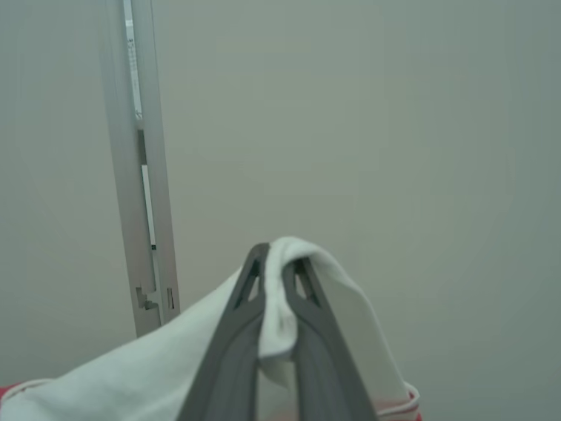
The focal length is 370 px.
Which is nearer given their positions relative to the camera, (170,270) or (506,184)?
(506,184)

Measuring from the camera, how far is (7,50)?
0.525 m

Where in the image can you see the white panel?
[101, 410]

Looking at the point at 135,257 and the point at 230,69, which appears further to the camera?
the point at 135,257

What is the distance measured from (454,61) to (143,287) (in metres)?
0.544

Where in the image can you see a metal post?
[138,144]

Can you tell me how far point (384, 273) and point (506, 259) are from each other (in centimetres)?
16.6

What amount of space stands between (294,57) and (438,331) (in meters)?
0.437

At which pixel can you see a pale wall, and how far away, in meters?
(457,106), 0.491 meters

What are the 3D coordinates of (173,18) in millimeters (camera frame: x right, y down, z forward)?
(-149, -267, 505)

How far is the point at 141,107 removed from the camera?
52.6 cm

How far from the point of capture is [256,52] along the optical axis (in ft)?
1.647

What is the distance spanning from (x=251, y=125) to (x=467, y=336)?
43.2cm

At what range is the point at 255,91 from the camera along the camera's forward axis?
0.509m

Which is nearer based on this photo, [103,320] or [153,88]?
[153,88]

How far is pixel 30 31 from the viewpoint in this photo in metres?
0.519

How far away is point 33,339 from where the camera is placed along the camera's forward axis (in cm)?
58.5

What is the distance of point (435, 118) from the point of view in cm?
49.6

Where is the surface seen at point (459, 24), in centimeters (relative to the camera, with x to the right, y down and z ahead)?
(22.7, -23.6, 47.6)

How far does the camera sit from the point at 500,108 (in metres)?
0.488
